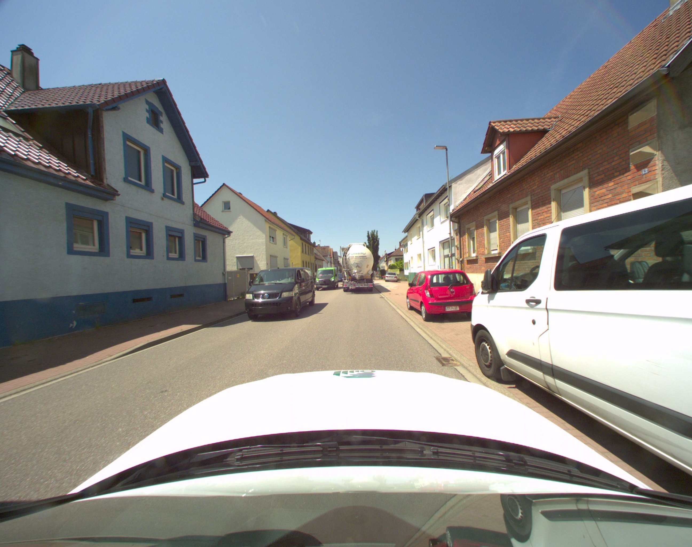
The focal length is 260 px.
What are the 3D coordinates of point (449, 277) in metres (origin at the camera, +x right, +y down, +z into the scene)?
(3.23, 0.19, 8.48)

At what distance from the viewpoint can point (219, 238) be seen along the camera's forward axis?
15.7m

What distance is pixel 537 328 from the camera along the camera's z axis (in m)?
2.56

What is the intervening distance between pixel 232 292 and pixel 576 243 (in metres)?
18.4

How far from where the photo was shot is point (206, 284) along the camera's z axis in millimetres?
14243

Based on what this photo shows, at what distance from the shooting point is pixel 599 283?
2371mm

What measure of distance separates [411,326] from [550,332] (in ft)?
16.8

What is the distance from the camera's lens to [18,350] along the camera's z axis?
193cm

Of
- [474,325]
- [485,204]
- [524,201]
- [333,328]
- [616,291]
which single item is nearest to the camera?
[616,291]

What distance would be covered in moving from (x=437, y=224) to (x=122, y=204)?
56.0 ft

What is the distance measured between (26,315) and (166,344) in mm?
5204

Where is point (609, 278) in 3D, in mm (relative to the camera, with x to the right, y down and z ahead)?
(2229, 55, 2228)

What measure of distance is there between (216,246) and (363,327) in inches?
470

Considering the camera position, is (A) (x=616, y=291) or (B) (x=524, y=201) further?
(B) (x=524, y=201)

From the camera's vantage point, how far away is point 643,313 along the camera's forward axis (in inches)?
63.5

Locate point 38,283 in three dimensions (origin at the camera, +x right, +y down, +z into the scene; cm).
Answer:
(-258, 10, 214)

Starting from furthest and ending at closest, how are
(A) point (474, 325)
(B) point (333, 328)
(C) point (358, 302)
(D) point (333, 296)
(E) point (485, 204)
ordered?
(D) point (333, 296) > (C) point (358, 302) > (E) point (485, 204) > (B) point (333, 328) > (A) point (474, 325)

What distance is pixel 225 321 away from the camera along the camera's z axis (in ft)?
31.5

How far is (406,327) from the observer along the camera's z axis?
7.35 meters

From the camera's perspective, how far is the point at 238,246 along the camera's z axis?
2393cm

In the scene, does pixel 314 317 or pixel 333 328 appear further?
pixel 314 317

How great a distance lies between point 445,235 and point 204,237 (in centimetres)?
1433

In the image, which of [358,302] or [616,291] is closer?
[616,291]
